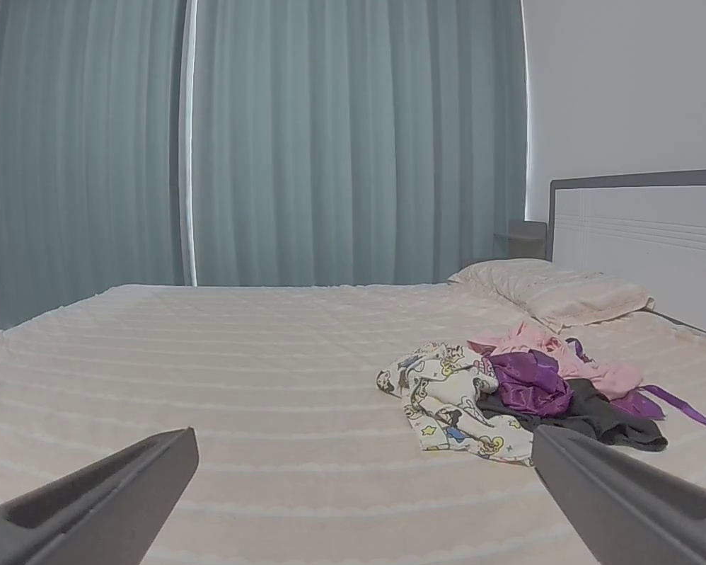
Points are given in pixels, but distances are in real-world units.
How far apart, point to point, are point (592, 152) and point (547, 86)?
approximately 50.7 cm

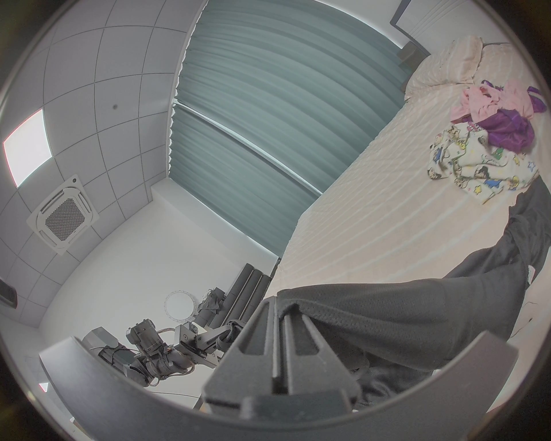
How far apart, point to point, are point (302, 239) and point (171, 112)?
approximately 265.2 cm

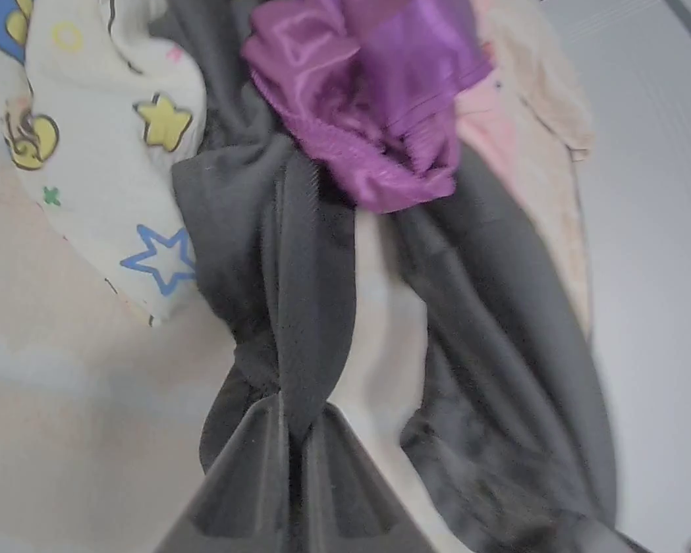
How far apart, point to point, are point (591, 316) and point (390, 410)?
approximately 56.1 cm

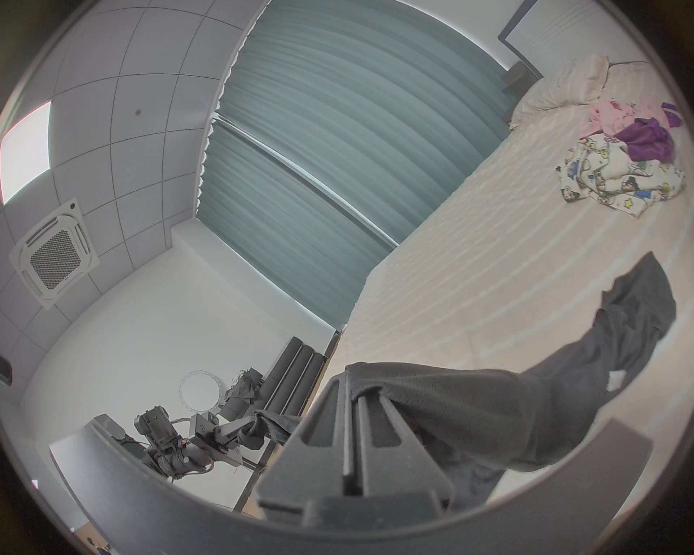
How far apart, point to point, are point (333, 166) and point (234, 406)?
approximately 246.9 cm

